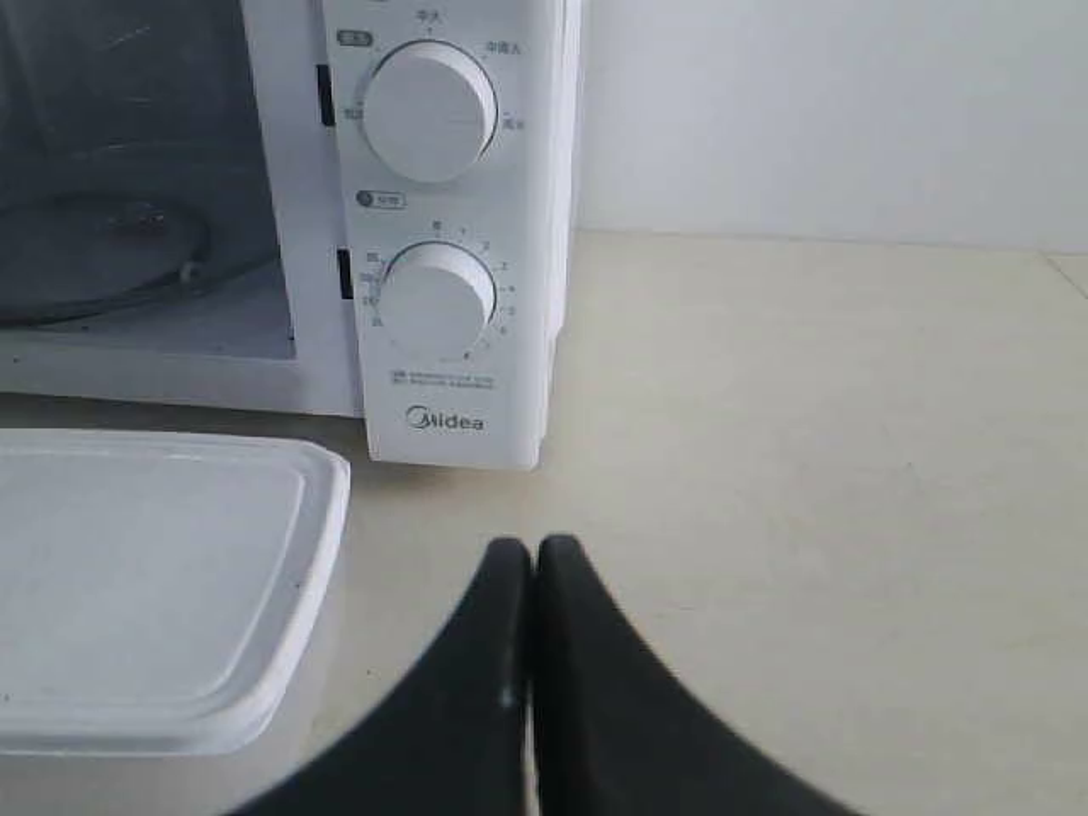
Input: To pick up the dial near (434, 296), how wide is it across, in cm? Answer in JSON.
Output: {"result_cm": 4.6}
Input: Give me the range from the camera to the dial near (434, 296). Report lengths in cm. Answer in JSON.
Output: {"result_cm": 32.5}
